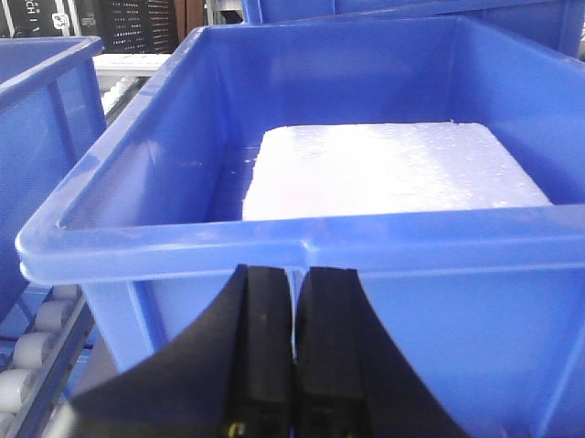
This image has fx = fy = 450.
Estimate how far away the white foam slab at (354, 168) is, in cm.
40.4
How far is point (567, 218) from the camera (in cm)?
17.9
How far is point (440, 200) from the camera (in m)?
0.359
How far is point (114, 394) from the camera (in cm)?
6.3
